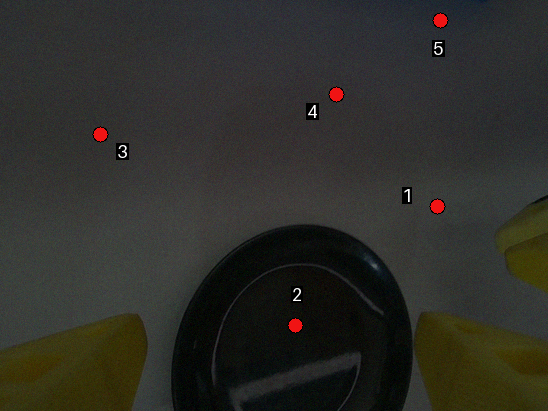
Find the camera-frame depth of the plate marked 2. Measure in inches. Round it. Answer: Roughly 8 in from the viewpoint.
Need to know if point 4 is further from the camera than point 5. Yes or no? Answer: No.
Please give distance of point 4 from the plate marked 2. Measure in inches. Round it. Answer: Roughly 6 in.
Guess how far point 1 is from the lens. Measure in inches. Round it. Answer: Its depth is about 10 in.
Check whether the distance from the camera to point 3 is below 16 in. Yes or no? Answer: Yes.
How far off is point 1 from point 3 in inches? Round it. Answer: The distance is about 9 in.
